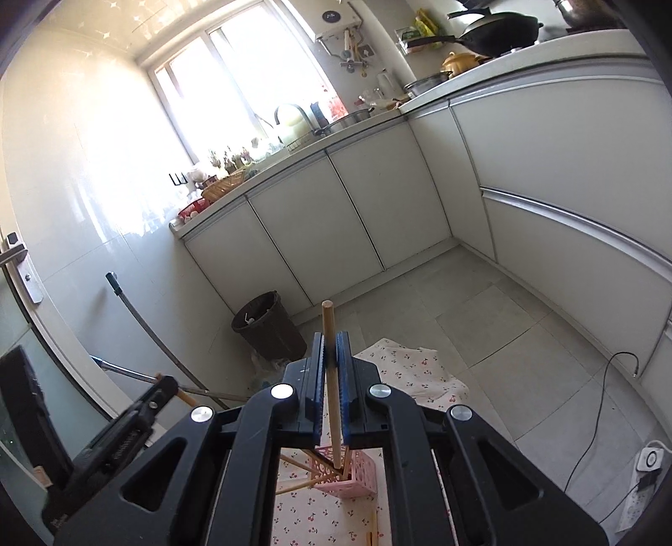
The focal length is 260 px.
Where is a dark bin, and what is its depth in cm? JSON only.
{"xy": [271, 332], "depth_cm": 105.8}
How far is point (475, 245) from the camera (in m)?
1.028
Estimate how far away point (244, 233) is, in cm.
115.4
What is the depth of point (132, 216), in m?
0.836
